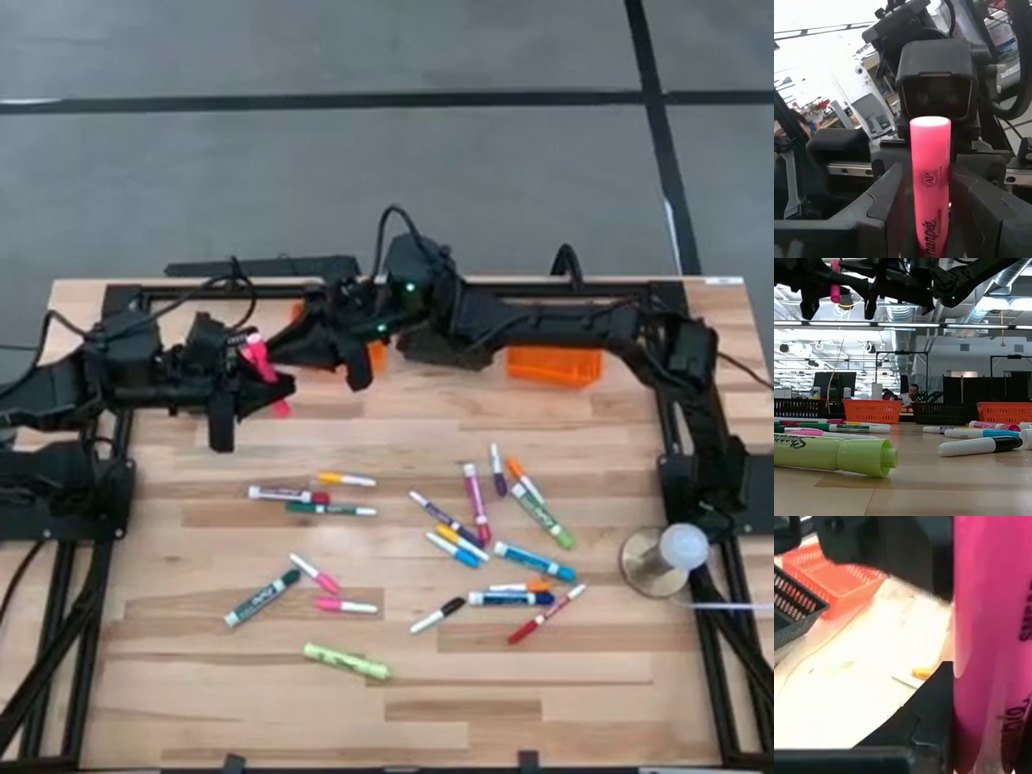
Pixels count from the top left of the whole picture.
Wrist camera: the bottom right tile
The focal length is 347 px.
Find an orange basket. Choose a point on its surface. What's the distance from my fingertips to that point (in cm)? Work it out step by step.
Where the fingertips would meet: pixel (982, 680), depth ≈ 11.0 cm
Orange basket: pixel (837, 575), depth ≈ 59.6 cm
Forward = object depth - fingertip depth = 59.6 - 11.0 = 48.6 cm
Right of the fingertips ≈ -20.5 cm
Down from the fingertips ≈ -9.7 cm
Total distance = sqrt(forward^2 + right^2 + down^2) = sqrt(48.6^2 + (-20.5)^2 + (-9.7)^2) = 53.6 cm
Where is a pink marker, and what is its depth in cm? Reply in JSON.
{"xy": [1027, 585], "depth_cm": 5.2}
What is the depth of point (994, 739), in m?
0.075
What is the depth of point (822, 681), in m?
0.418
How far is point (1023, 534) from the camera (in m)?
0.048
